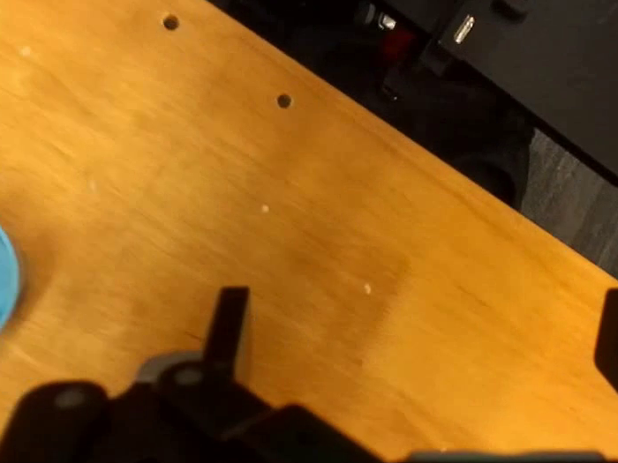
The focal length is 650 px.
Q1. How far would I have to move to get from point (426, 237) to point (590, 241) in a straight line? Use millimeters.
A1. Estimated: 1048mm.

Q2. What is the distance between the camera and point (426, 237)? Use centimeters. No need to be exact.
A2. It's about 44cm away.

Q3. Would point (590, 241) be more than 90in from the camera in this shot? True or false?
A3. False

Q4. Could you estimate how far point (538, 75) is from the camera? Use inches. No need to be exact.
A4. Its depth is about 18in.

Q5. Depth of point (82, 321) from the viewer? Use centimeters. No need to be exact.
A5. 38cm, roughly.

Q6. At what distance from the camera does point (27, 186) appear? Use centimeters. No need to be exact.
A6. Around 39cm.

